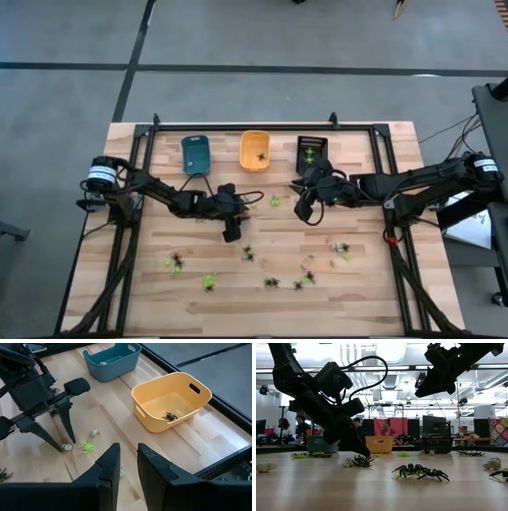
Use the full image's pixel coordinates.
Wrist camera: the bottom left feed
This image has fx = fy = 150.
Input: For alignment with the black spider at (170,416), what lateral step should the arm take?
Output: Right 10.8cm.
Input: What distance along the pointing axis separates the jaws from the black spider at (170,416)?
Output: 22.9cm.
